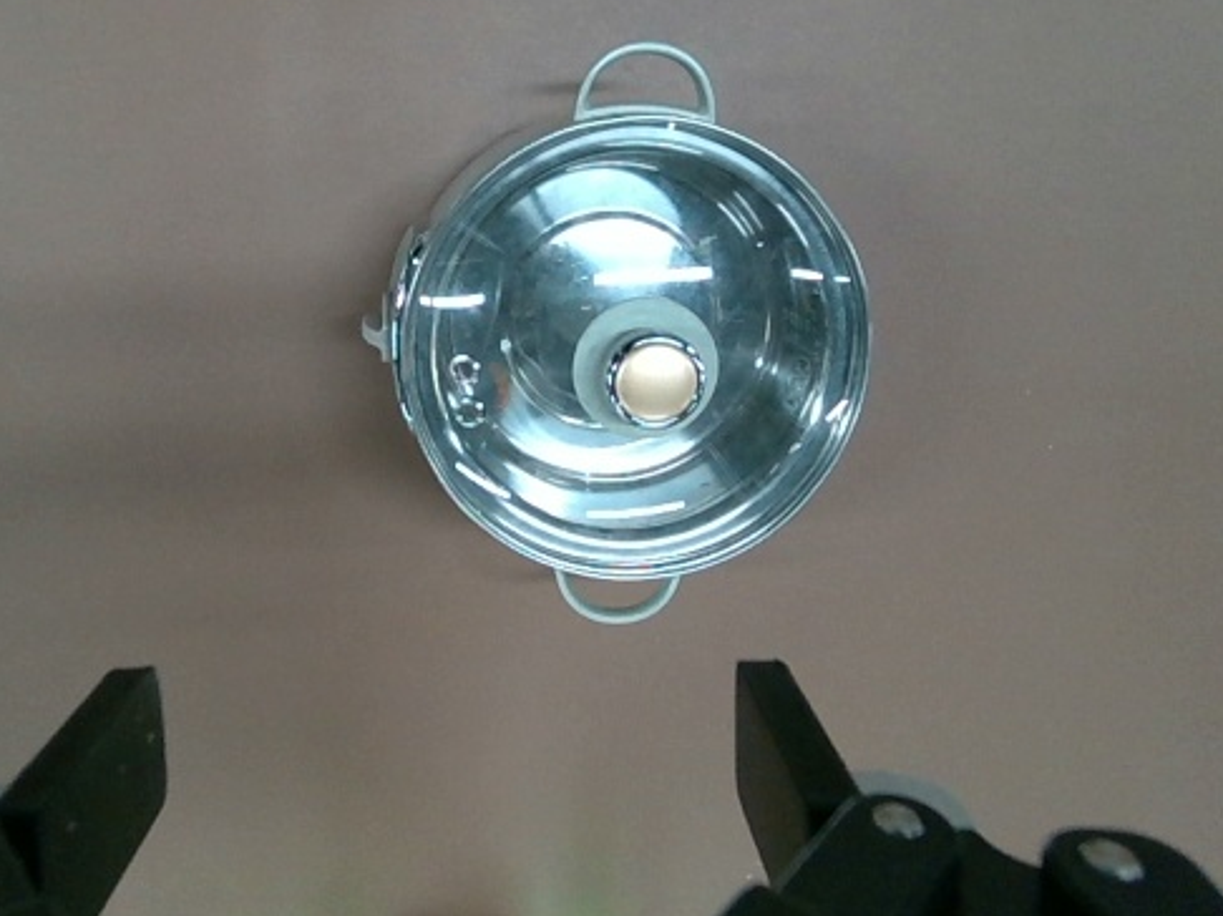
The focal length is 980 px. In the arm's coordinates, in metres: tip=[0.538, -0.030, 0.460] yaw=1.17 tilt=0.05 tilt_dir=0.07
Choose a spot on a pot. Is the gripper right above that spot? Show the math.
Pot: pixel (622, 328)
Spot straight below the gripper: (472, 322)
Gap right in the picture ≈ 0.072 m
Gap up in the picture ≈ 0.010 m
Picture right, in the arm's axes = (cos(yaw), sin(yaw)) = (cos(1.17), sin(1.17)) = (0.390, 0.921)
Picture up, in the arm's axes = (-sin(yaw), cos(yaw)) = (-0.921, 0.390)
Move = gap right · picture right + gap up · picture up = 0.072 · (0.390, 0.921) + 0.010 · (-0.921, 0.390) = (0.019, 0.070) m
Goal = tip + move = (0.538, -0.030) + (0.019, 0.070) = (0.557, 0.040) m
Length of the move = √(0.019² + 0.070²) = 0.073 m
Lined up (within 0.02 m)? 0.073 ≥ 0.02, so no
